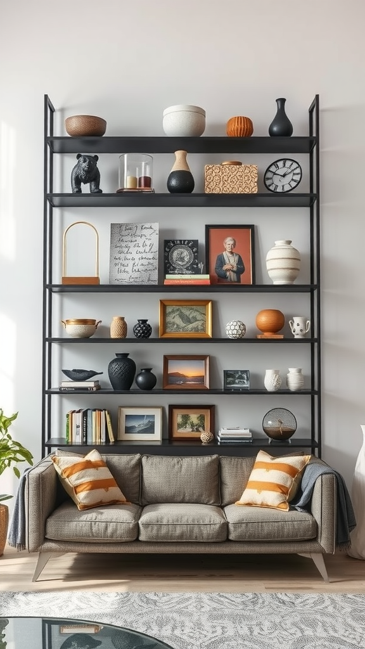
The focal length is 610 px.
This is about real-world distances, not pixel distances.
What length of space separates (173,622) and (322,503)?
0.99 meters

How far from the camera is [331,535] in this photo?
10.6ft

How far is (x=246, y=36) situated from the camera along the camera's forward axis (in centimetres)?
412

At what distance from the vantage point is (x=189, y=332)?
4.03 meters

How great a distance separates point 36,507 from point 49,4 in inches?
128

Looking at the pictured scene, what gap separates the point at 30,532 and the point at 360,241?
8.96 ft

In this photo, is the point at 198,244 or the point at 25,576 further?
the point at 198,244

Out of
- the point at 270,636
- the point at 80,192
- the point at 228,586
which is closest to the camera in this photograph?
the point at 270,636

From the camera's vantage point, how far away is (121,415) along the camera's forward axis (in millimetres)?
4020

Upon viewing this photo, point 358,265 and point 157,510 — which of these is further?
point 358,265

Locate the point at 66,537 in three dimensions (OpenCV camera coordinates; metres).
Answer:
(-0.61, 1.13, 3.23)

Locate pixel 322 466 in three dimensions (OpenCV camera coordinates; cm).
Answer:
(79, 79, 343)

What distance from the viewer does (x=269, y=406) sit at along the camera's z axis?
13.4 ft

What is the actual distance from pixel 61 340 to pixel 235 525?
156 cm

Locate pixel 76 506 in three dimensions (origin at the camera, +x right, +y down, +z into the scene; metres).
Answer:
(-0.59, 1.02, 3.42)

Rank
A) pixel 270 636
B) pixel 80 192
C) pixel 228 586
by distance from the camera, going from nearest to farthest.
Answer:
pixel 270 636, pixel 228 586, pixel 80 192

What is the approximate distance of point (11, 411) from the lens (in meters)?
4.12

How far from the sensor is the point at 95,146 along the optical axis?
3.97 metres

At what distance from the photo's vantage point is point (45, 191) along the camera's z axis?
3.93m

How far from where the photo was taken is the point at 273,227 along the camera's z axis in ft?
13.5

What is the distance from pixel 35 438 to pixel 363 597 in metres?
2.23

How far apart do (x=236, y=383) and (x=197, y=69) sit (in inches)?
83.4

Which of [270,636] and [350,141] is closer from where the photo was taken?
[270,636]
